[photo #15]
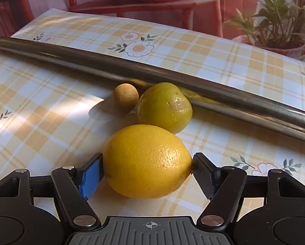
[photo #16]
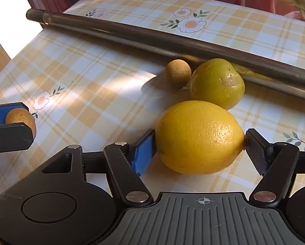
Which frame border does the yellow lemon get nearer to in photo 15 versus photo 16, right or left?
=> left
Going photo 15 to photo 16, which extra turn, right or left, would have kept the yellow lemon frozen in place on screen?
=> right
